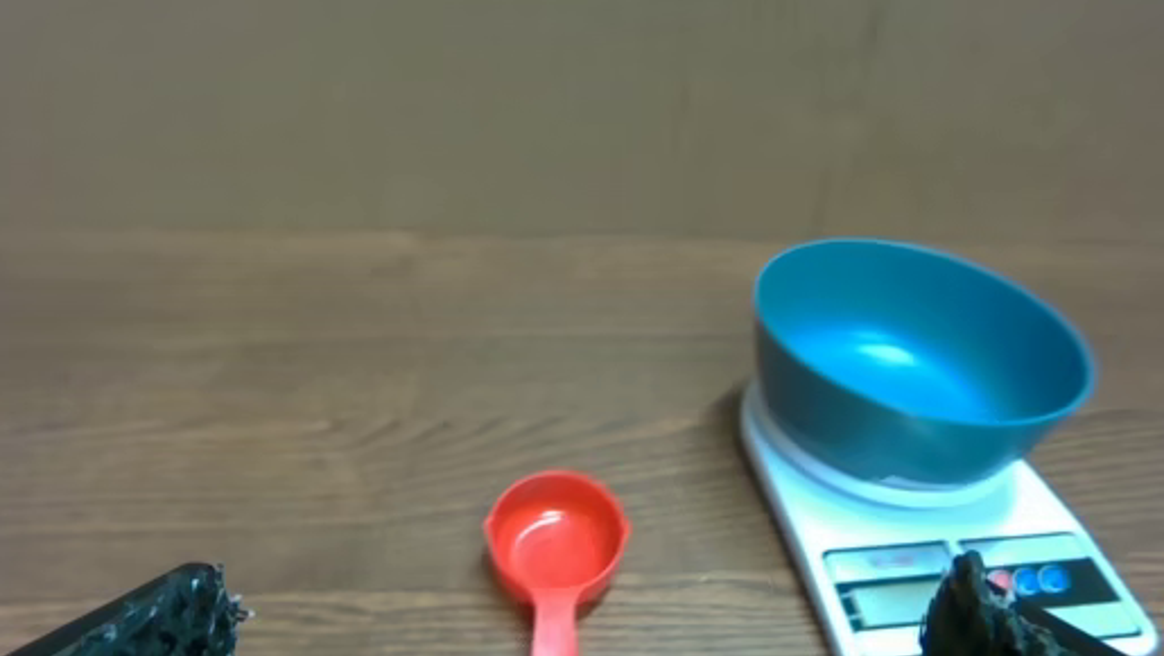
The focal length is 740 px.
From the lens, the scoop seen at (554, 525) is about 36.4 centimeters away.
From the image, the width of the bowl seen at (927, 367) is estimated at 16.3 centimeters.
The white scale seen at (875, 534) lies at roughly 36.1 centimeters from the camera.
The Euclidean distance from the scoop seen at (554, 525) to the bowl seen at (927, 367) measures 24.8 centimeters.
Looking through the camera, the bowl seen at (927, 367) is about 44.4 centimeters away.
